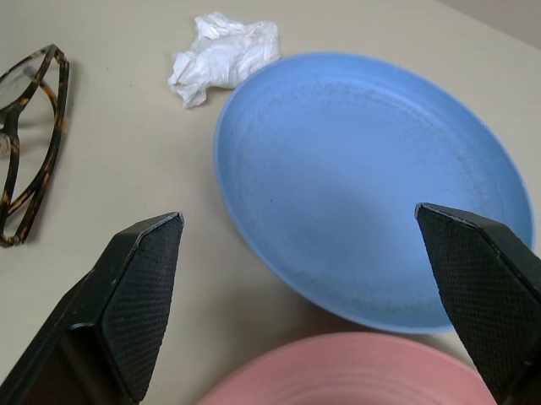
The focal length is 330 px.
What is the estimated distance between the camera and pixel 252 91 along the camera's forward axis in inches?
8.68

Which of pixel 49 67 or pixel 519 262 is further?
pixel 49 67

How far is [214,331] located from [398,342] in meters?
0.084

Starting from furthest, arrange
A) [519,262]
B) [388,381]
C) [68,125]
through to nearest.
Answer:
[68,125] > [388,381] > [519,262]

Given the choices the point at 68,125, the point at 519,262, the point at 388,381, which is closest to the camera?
the point at 519,262

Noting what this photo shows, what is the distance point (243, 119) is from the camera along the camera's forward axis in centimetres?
21.5

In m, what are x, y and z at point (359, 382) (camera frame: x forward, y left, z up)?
(0.144, -0.041, -0.079)

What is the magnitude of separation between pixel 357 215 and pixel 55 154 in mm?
182

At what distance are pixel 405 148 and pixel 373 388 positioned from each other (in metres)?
0.167

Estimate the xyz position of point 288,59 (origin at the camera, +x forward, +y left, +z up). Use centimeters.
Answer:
(22.8, -1.5, 9.8)

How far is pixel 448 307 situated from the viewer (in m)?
0.085

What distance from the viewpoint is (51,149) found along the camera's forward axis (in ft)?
0.626

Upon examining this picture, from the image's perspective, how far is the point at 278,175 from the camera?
207mm

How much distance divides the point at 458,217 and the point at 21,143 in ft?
0.733

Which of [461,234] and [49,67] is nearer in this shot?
[461,234]

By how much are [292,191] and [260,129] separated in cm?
4.8

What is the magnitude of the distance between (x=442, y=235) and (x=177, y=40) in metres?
0.256

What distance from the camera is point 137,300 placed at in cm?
6.9

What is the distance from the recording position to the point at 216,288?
6.56 inches

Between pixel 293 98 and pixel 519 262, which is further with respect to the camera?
pixel 293 98

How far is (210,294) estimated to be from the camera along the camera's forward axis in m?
0.165

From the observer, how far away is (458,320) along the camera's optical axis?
8.1 cm

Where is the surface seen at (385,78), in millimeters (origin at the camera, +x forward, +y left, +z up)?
(250, -89, 94)
